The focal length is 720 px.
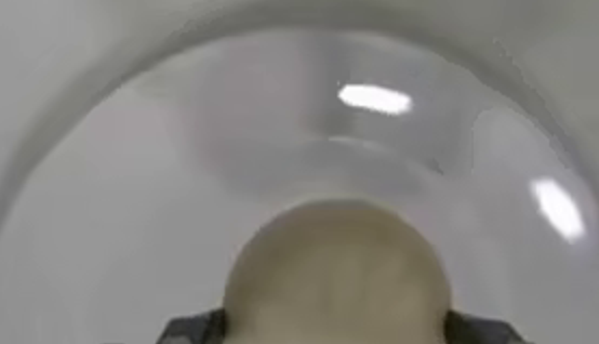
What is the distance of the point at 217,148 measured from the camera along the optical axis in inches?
13.33

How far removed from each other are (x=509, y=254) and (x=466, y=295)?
30mm

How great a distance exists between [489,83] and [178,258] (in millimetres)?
175

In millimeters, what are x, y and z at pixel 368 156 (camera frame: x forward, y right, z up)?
(349, 34, 7)

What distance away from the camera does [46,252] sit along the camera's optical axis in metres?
0.327

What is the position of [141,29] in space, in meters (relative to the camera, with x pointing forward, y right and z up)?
(0.340, -0.075, 0.068)

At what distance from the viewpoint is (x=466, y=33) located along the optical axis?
357mm

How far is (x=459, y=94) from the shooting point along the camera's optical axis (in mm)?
345

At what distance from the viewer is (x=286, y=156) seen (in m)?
0.343

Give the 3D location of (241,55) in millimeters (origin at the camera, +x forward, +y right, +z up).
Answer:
(329, -27, 54)

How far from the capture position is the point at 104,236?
0.333 meters

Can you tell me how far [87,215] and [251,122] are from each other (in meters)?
0.087

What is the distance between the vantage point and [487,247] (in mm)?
357

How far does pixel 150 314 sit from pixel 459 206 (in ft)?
0.519

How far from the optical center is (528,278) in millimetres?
359

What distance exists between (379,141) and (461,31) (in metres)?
0.070

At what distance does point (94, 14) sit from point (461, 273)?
21.8 cm

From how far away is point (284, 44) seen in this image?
0.331 m
